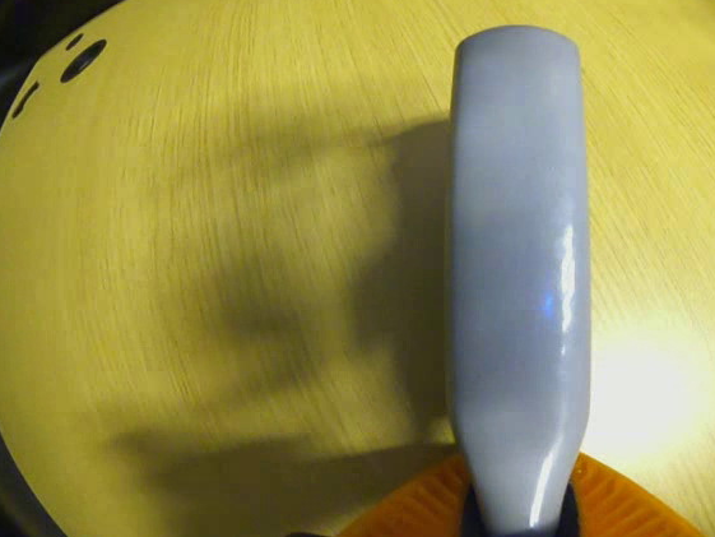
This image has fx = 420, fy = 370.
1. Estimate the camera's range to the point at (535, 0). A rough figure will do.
Approximately 167 mm
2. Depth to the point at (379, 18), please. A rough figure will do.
Approximately 177 mm
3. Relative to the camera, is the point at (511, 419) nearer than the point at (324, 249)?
Yes
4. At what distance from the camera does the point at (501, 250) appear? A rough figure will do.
Approximately 87 mm
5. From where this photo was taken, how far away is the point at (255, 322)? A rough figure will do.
Approximately 152 mm
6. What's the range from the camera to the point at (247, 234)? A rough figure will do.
Approximately 161 mm
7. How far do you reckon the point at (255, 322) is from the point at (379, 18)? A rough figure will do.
Approximately 171 mm
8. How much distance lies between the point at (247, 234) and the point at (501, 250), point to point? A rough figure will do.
Approximately 107 mm
